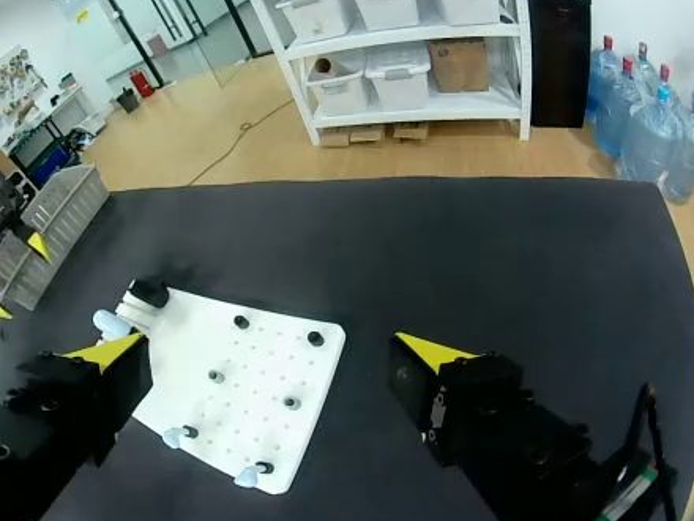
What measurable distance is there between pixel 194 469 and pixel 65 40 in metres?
5.159

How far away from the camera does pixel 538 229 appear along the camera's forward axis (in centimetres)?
30.7

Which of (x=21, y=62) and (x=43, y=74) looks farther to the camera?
(x=43, y=74)

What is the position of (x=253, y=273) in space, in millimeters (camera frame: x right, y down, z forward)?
(-103, 16, 358)

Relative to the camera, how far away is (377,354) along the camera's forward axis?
0.278 metres

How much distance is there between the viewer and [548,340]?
245 millimetres

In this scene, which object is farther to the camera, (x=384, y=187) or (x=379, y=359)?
(x=384, y=187)

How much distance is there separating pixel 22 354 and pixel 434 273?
0.645m

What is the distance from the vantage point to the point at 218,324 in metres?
0.322

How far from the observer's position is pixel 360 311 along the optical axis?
305mm

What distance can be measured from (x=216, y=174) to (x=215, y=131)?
59.0 cm

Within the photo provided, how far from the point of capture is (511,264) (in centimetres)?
29.4

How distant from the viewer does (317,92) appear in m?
1.502

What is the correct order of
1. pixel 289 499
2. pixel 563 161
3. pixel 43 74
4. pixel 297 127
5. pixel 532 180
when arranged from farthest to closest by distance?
pixel 43 74, pixel 297 127, pixel 563 161, pixel 532 180, pixel 289 499

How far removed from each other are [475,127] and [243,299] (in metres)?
1.607

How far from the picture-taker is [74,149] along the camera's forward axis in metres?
2.752

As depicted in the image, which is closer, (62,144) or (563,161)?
(563,161)

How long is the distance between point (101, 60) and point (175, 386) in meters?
5.007

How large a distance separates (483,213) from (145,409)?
1.334 feet

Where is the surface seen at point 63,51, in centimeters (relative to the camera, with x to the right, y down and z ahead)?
(-359.6, -270.9, 250.7)

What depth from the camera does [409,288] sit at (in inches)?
12.15

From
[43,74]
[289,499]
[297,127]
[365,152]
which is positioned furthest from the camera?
[43,74]

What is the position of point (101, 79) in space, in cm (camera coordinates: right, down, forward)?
(-335.2, -251.1, 321.8)
